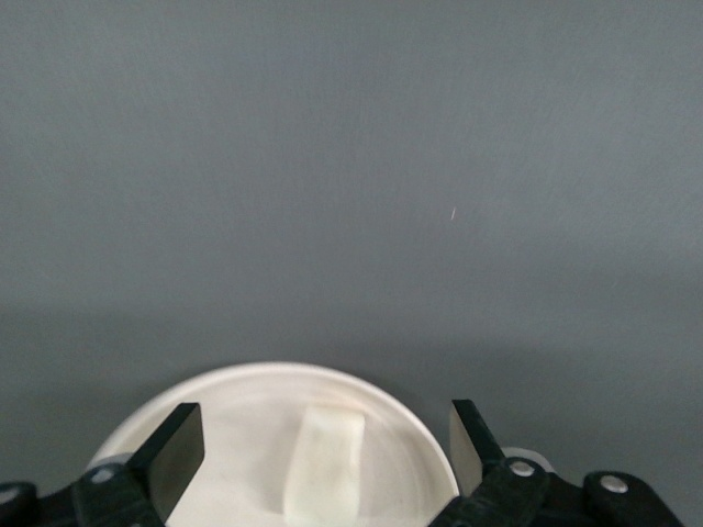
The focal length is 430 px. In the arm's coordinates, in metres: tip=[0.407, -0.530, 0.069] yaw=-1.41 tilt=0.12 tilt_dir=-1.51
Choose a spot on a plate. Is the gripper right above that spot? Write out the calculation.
Plate: pixel (236, 396)
Spot straight below the gripper: (321, 375)
Error right in the image: about -0.045 m
Error up in the image: about -0.010 m
Image right, in the arm's axes = (cos(yaw), sin(yaw)) = (cos(-1.41), sin(-1.41)) = (0.160, -0.987)
Image up, in the arm's axes = (-sin(yaw), cos(yaw)) = (0.987, 0.160)
Move = error right * image right + error up * image up = -0.045 * (0.160, -0.987) + (-0.010) * (0.987, 0.160) = (-0.017, 0.043) m
New position = tip + move = (0.407, -0.530) + (-0.017, 0.043) = (0.390, -0.487) m
Distance to move = sqrt((-0.017)^2 + 0.043^2) = 0.046 m
Lined up (within 0.02 m)? 0.046 >= 0.02, so no
